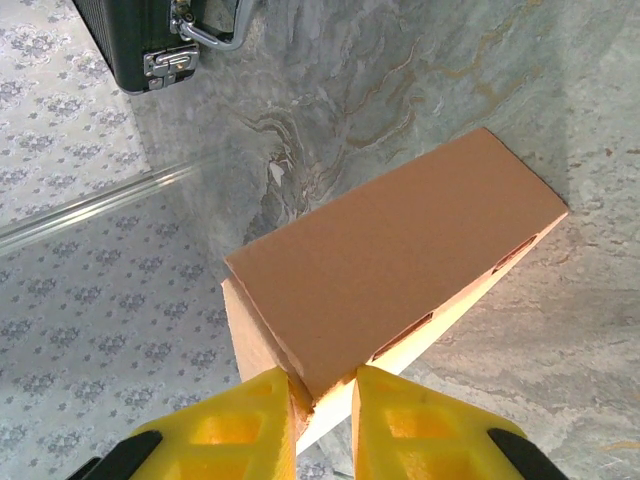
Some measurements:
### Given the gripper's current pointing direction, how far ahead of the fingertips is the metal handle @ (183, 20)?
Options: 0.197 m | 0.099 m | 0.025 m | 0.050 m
0.197 m

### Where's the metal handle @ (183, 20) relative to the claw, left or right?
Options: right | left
left

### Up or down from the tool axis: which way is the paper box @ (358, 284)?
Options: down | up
up

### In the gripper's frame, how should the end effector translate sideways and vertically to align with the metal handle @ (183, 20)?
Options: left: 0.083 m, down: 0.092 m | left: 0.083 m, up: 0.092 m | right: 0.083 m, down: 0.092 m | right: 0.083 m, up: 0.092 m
left: 0.083 m, up: 0.092 m

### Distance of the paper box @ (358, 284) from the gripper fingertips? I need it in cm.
2.6 cm.

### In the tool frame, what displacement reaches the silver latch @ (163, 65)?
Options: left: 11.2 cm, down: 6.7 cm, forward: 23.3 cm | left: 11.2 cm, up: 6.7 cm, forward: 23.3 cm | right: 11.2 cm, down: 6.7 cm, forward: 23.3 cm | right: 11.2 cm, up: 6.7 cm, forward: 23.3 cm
left: 11.2 cm, up: 6.7 cm, forward: 23.3 cm

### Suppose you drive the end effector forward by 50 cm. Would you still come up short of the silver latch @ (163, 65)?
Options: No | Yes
No

